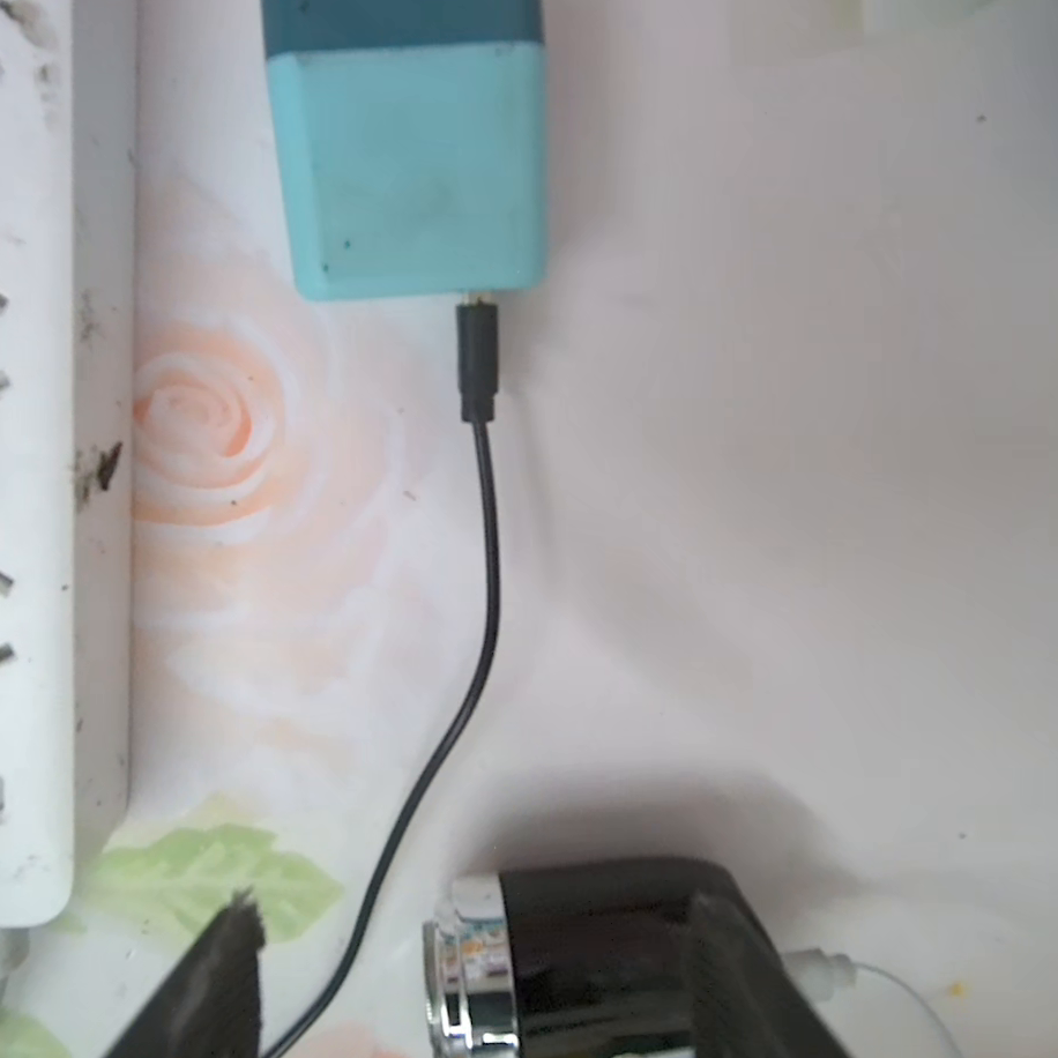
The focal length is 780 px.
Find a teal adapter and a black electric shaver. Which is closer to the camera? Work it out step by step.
Teal adapter: at (405, 129), depth ~ 11.9 cm
Black electric shaver: at (585, 996), depth ~ 14.6 cm
Comparison: 11.9 < 14.6
Answer: teal adapter
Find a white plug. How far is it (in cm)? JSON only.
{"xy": [819, 963], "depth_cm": 17.9}
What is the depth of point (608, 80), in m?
0.142
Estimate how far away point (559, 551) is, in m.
0.160
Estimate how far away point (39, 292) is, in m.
0.121
